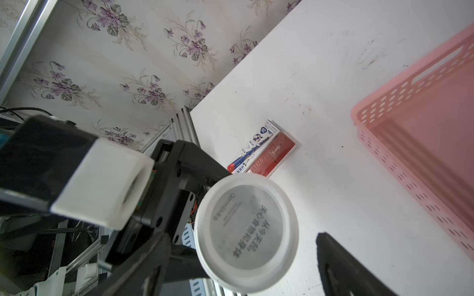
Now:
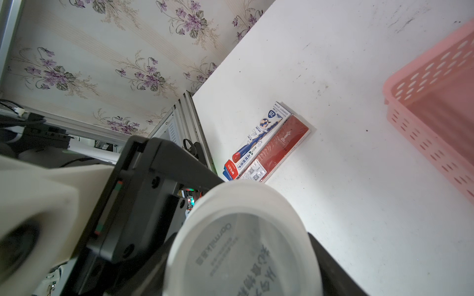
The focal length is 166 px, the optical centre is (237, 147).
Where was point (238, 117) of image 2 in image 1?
[233, 132]
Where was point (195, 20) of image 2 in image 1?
[197, 46]
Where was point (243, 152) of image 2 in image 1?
[238, 164]
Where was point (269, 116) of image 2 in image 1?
[262, 132]
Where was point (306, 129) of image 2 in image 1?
[293, 144]
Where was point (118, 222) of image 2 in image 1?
[155, 202]
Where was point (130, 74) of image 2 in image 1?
[133, 88]
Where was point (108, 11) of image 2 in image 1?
[120, 35]
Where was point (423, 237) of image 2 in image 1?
[387, 235]
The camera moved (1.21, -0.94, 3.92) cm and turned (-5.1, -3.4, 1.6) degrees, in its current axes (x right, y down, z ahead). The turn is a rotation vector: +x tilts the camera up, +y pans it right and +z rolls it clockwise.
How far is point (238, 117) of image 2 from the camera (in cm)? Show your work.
In image 1: (233, 132)
Lens distortion: small
Corrected for the turn = (233, 132) rotated by (5.1, 3.4, -1.6) degrees = (242, 117)
Shift in x = 242 - 238 = 4 px, too small to triangulate
Estimated depth ≈ 42.8 cm
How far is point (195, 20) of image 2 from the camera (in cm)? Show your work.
In image 1: (197, 46)
Lens distortion: small, but non-square pixels can throw off triangulation
Estimated depth ≈ 45.8 cm
